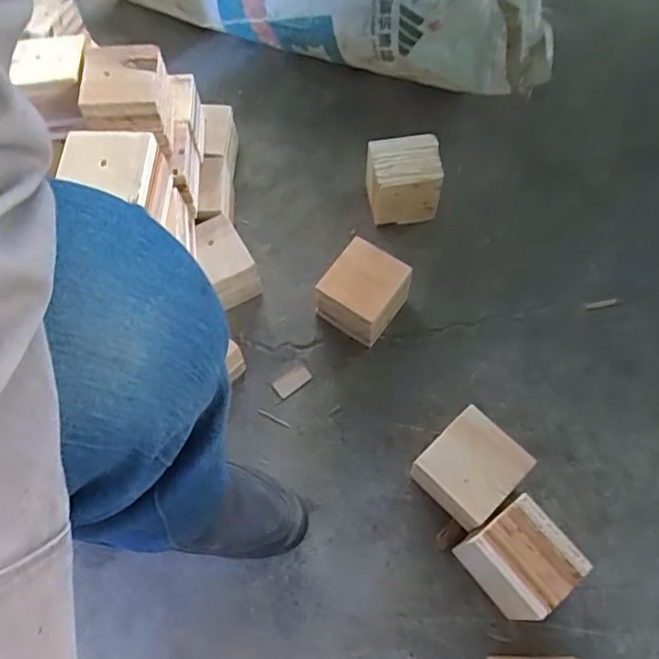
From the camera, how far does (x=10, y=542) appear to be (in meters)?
0.160

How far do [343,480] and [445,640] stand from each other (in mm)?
200

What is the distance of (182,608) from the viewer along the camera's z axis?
0.612 m

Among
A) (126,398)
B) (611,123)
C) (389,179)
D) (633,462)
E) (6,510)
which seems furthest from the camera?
(611,123)

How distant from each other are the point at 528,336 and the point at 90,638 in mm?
647

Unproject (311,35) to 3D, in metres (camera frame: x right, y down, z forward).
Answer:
(-0.031, -0.516, 0.975)

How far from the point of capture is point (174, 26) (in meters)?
1.081

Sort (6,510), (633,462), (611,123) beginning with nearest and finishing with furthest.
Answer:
(6,510) → (633,462) → (611,123)

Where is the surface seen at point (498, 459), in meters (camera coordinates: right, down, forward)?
(0.181, 0.139, 0.595)

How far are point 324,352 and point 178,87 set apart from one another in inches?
15.52

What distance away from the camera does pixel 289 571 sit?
62.4 centimetres

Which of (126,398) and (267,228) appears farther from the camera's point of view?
(267,228)

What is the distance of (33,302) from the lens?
0.186 meters

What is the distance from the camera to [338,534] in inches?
25.30

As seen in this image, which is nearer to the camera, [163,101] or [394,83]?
[163,101]

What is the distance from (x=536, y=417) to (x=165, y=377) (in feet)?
1.921

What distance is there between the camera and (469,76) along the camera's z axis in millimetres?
966

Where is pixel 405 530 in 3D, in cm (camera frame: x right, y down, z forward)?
(8.8, 23.4, 64.6)

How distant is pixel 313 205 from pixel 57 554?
76.3 cm

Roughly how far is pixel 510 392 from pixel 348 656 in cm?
36.9

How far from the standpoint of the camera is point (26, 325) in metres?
0.181

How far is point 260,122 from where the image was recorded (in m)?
0.997
